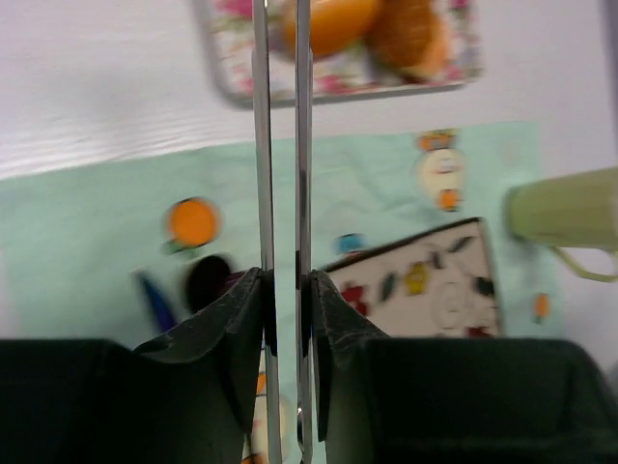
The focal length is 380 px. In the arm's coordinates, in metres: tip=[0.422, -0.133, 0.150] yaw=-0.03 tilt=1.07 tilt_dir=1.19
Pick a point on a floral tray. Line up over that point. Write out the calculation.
Floral tray: at (349, 74)
Going straight down, the gripper lands at: (197, 273)
Gap right in the image ≈ 0.126 m
Gap up in the image ≈ 0.171 m
Image right, in the arm's axes = (cos(yaw), sin(yaw)) = (cos(-0.03), sin(-0.03)) = (1.000, -0.030)
Image up, in the arm's axes = (-sin(yaw), cos(yaw)) = (0.030, 1.000)
Move = gap right * image right + gap up * image up = 0.126 * (1.000, -0.030) + 0.171 * (0.030, 1.000) = (0.131, 0.167) m
Goal = tip + move = (0.422, -0.133) + (0.131, 0.167) = (0.553, 0.034) m
Distance to move = sqrt(0.131^2 + 0.167^2) = 0.212 m
Lined up already (within 0.02 m)? 0.212 >= 0.02, so no
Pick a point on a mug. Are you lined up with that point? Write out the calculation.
Mug: at (570, 212)
Going straight down, the gripper lands at: (197, 273)
Gap right in the image ≈ 0.354 m
Gap up in the image ≈ 0.059 m
Image right, in the arm's axes = (cos(yaw), sin(yaw)) = (cos(-0.03), sin(-0.03)) = (1.000, -0.030)
Image up, in the arm's axes = (-sin(yaw), cos(yaw)) = (0.030, 1.000)
Move = gap right * image right + gap up * image up = 0.354 * (1.000, -0.030) + 0.059 * (0.030, 1.000) = (0.356, 0.048) m
Goal = tip + move = (0.422, -0.133) + (0.356, 0.048) = (0.778, -0.085) m
Distance to move = sqrt(0.356^2 + 0.048^2) = 0.359 m
Lined up (within 0.02 m)? 0.359 >= 0.02, so no
